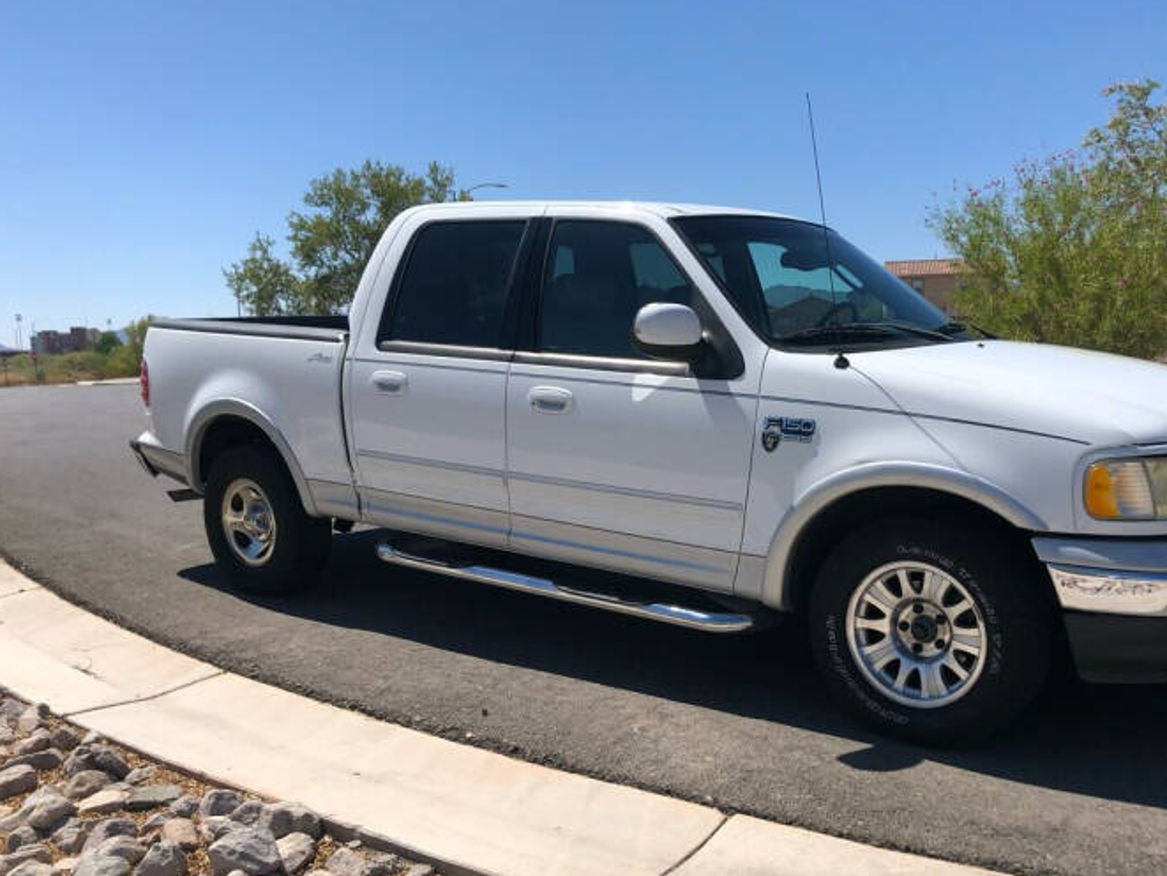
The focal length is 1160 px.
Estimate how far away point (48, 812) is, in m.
3.748
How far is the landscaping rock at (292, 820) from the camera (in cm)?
358.2
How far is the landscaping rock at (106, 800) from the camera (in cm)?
380.7
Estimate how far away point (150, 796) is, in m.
3.846
